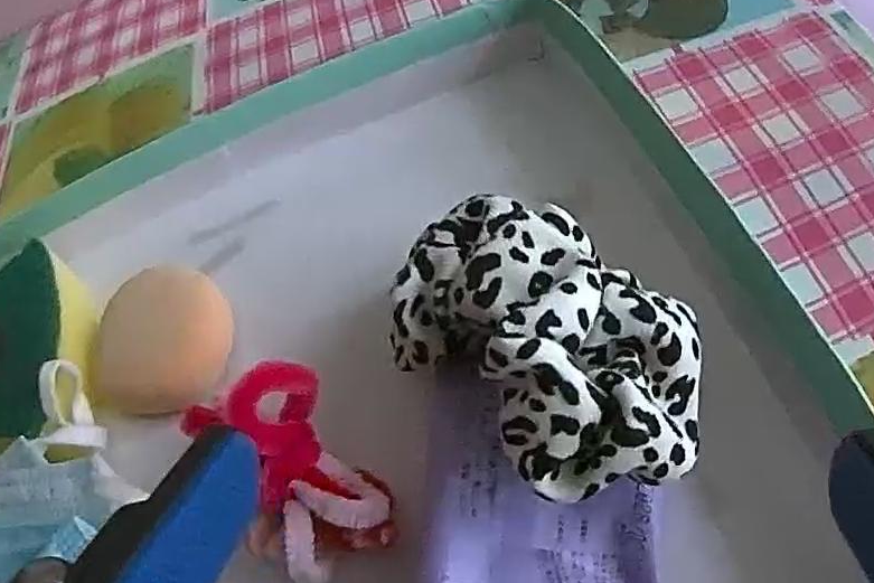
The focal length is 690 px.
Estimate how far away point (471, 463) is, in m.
0.148
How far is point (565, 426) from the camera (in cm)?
12.7
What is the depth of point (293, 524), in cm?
14.0
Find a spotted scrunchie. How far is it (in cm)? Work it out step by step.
Pixel: (591, 356)
Edge pixels: (426, 229), (688, 468)
Span in pixels = sqrt((688 - 426)^2 + (468 - 229)^2) = 355 px
Real span ≈ 7.9 cm
Depth = focal length * real span / span in pixels = 690 * 7.9 / 355 = 15.4 cm
